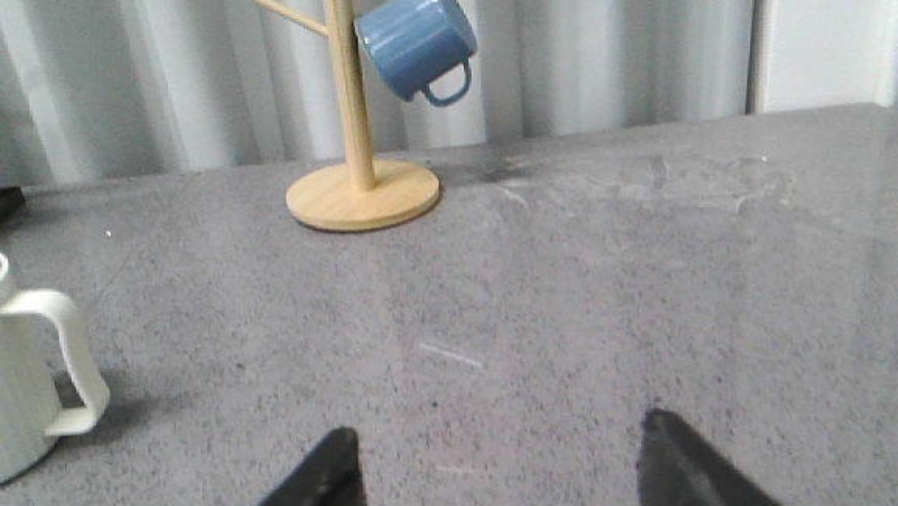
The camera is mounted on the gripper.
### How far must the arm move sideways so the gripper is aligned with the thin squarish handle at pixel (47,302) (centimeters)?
Just about 20.9 centimeters to the left.

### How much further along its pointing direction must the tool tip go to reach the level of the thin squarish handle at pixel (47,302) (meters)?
0.228 meters ahead.

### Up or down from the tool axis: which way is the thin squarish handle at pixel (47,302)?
Shift down.

